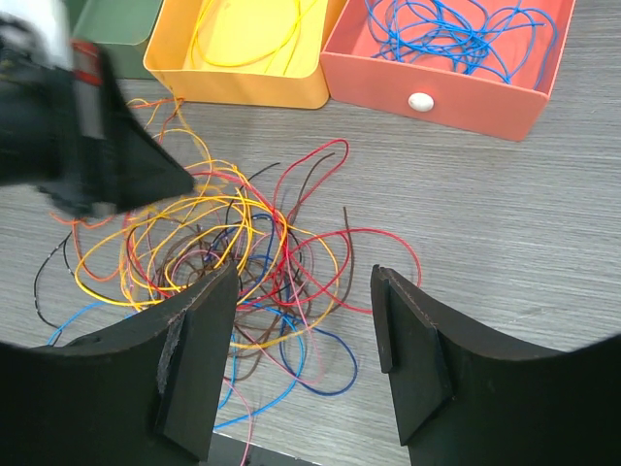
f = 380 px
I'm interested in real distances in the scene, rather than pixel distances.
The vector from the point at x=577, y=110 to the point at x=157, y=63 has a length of 40.3 centimetres.
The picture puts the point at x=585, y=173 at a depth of 31.3 centimetres.
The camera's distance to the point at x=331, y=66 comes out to 33.3 centimetres.
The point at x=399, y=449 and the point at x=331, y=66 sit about 31.7 centimetres from each other.
